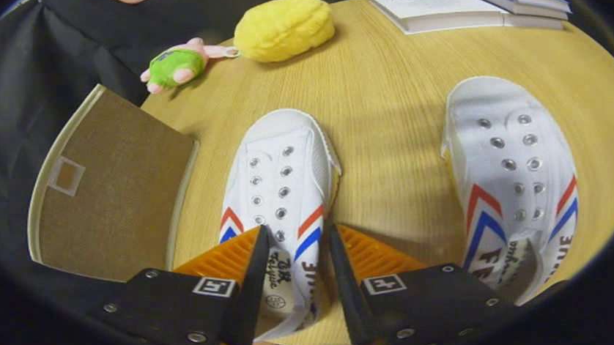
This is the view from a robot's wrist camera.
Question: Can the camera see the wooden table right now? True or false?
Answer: true

